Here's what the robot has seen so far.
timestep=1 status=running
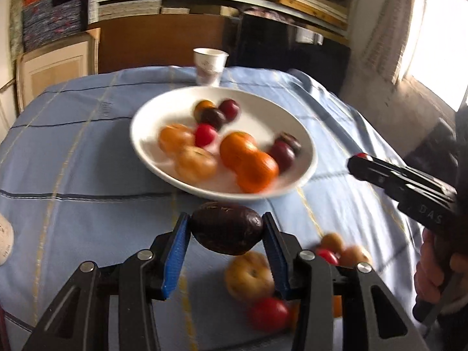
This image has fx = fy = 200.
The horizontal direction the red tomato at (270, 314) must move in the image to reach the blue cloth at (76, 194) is left.
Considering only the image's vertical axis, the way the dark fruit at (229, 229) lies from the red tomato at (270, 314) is up.
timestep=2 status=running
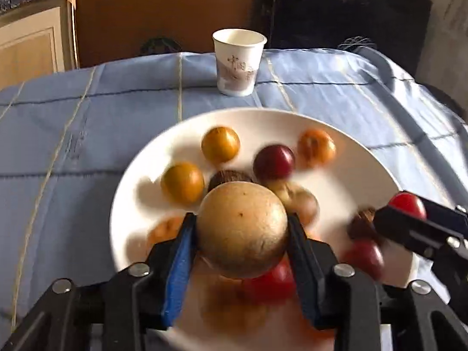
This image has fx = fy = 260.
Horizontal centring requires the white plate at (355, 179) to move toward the left.
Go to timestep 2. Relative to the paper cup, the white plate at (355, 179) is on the right in the image.
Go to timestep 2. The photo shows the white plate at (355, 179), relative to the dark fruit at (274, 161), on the right.
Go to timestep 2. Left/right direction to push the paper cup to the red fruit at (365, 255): right.
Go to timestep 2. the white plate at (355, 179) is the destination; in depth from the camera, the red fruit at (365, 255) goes farther
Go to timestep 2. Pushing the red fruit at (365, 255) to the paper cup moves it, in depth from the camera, farther
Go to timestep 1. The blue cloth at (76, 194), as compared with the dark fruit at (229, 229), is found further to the left in the image.
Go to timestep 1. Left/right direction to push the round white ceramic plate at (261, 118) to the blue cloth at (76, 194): left.
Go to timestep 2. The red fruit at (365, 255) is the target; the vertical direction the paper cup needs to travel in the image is down.
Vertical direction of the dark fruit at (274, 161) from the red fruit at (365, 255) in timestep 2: up
